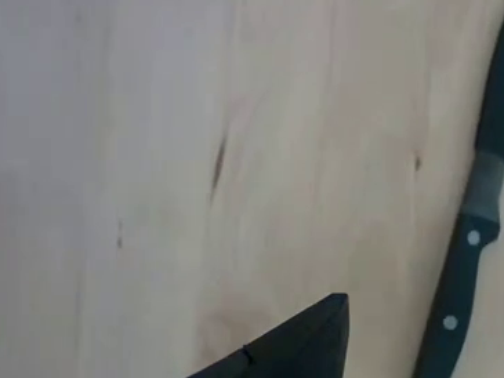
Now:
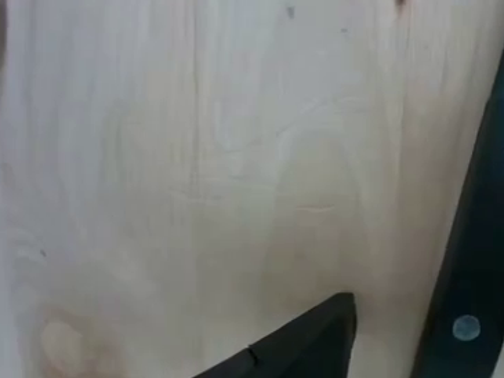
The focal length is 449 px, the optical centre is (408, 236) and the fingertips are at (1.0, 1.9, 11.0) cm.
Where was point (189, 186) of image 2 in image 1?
[307, 247]
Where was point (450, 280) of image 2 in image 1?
[439, 299]
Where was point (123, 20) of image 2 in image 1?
[283, 167]
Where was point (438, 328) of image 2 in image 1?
[432, 324]
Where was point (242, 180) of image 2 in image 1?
[336, 244]
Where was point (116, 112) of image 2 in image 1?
[272, 209]
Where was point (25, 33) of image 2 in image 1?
[230, 173]
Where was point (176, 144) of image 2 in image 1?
[301, 225]
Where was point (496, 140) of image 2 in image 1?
[463, 231]
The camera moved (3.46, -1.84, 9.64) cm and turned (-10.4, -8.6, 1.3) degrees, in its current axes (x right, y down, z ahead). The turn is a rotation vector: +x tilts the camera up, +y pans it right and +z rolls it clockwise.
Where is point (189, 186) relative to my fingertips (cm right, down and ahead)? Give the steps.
Same point in image 1: (307, 247)
Lens distortion: small
With the camera's turn undone = (307, 247) rotated by (10.4, 8.6, -1.3) degrees = (375, 167)
Disparity in x = 375 - 189 = 186 px
Pixels from centre = 375 - 408 = -33 px
Depth = (focal length × move right - pixels from centre × move ahead) / disparity = (449 × 3.46 - (-33) × 9.64) / 186 = (1553.54 - (-318.12)) / 186 = 1871.66 / 186 = 10.1 cm
Right of the camera = (x - centre x) × depth / focal length = (189 - 408) × 10.1 / 449 = -4.9 cm
Down from the camera = (y - centre y) × depth / focal length = (186 - 236) × 10.1 / 449 = -1.1 cm
From the fingertips = (right, down, depth) - fingertips = (-4.9, -1.1, 10.1) - (1.0, 1.9, 11.0) = (-5.9, -3.0, -0.9) cm
Between the fingers? no
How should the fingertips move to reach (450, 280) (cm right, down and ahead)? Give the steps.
Same point in image 1: (439, 299)
Lens distortion: small
With the camera's turn undone = (439, 299) rotated by (10.4, 8.6, -1.3) degrees = (508, 216)
Disparity in y = 216 - 280 = -64 px
Pixels from centre = 216 - 236 = -20 px
Depth = (focal length × move down - pixels from centre × move ahead) / disparity = (449 × (-1.84) - (-20) × 9.64) / (-64) = (-826.16 - (-192.8)) / (-64) = -633.36 / (-64) = 9.9 cm
Right of the camera = (x - centre x) × depth / focal length = (450 - 408) × 9.9 / 449 = 0.9 cm
Down from the camera = (y - centre y) × depth / focal length = (280 - 236) × 9.9 / 449 = 1.0 cm
From the fingertips = (right, down, depth) - fingertips = (0.9, 1.0, 9.9) - (1.0, 1.9, 11.0) = (-0.1, -0.9, -1.1) cm
Between the fingers? maybe
